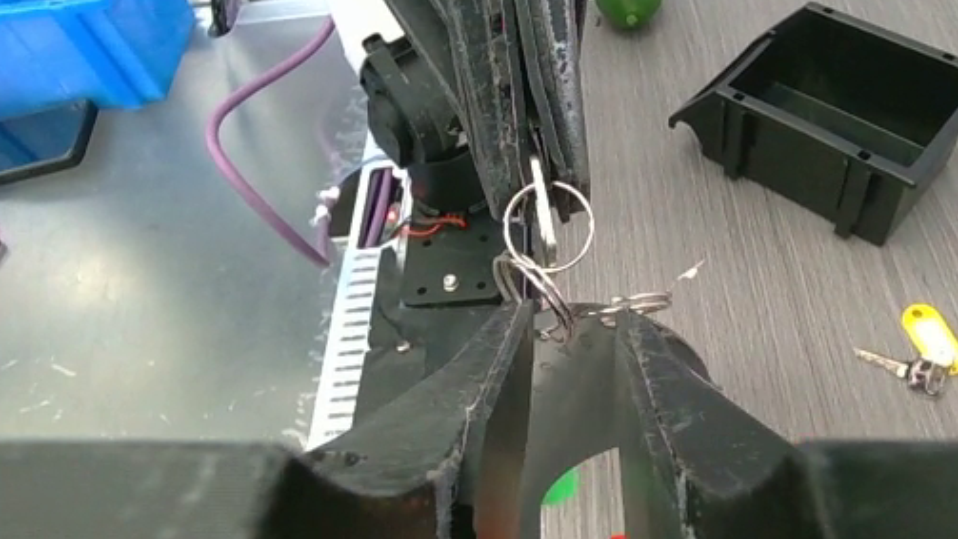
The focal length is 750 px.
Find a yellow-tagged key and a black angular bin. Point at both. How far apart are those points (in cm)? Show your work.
Yellow-tagged key: pixel (922, 341), depth ~ 44.3 cm
Black angular bin: pixel (791, 143), depth ~ 47.2 cm
Difference across the image ~ 14.1 cm
Depth difference = 47.2 - 44.3 = 2.9 cm
Total distance = sqrt(difference across the image**2 + depth difference**2) = sqrt(14.1**2 + 2.9**2) = 14.4 cm
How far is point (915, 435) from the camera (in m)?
0.41
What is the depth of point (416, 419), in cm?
8.9
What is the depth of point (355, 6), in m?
0.42
